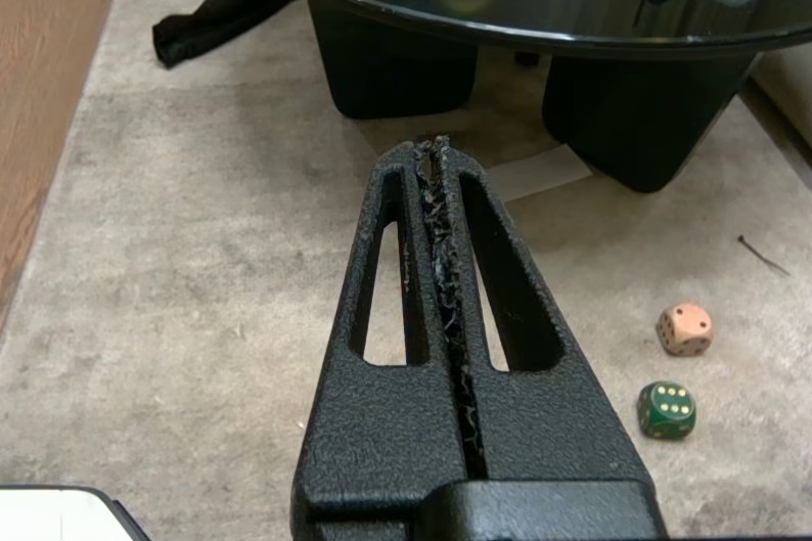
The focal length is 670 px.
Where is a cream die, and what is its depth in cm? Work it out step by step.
Location: (683, 329)
Edges: (659, 341), (711, 320)
Apparent span = sqrt((711 - 659)^2 + (341 - 320)^2) = 56 px
Physical span: about 6.4 cm
Distance = focal length * physical span / apparent span = 670 * 6.4 / 56 = 76.6 cm
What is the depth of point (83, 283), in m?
0.904
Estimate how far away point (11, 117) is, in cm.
116.7
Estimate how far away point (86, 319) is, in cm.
86.2
